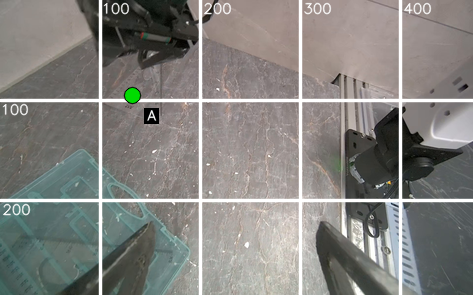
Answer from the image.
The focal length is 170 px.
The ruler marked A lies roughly 388mm from the fingertips.
